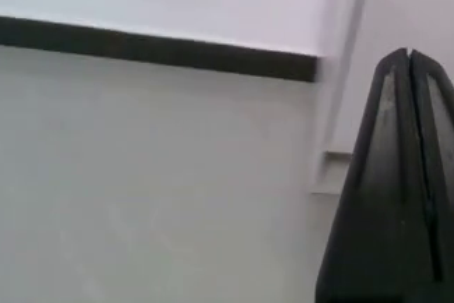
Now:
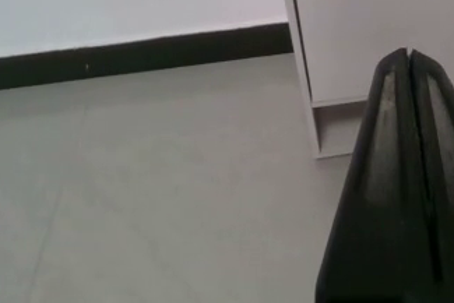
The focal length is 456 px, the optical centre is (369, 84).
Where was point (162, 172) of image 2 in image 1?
[167, 170]
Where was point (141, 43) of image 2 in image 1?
[174, 41]
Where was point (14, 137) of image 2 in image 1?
[30, 99]
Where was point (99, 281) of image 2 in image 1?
[89, 263]
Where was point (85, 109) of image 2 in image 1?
[104, 89]
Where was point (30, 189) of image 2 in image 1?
[36, 155]
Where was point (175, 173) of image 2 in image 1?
[178, 174]
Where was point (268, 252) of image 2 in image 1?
[252, 271]
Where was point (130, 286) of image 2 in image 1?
[117, 275]
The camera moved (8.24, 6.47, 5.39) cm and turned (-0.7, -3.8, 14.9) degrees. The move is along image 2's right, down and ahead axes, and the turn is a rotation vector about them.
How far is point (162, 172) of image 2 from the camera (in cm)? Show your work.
Match in image 1: (167, 170)
Lens distortion: small
With the camera's turn undone = (167, 170) rotated by (0.7, 3.8, -14.9) degrees = (229, 206)
Parallax in x = 229 - 162 = 67 px
Pixels from centre = 229 - 369 = -140 px
Depth = (focal length * move right - pixels from centre * move ahead) / parallax = (456 * 8.24 - (-140) * 5.39) / 67 = (3757.44 - (-754.6)) / 67 = 4512.04 / 67 = 67.3 cm
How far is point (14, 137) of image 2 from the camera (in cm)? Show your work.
Match in image 1: (30, 99)
Lens distortion: small
With the camera's turn undone = (30, 99) rotated by (0.7, 3.8, -14.9) degrees = (89, 172)
Parallax in x = 89 - 14 = 75 px
Pixels from centre = 89 - 369 = -280 px
Depth = (focal length * move right - pixels from centre * move ahead) / parallax = (456 * 8.24 - (-280) * 5.39) / 75 = (3757.44 - (-1509.2)) / 75 = 5266.64 / 75 = 70.2 cm
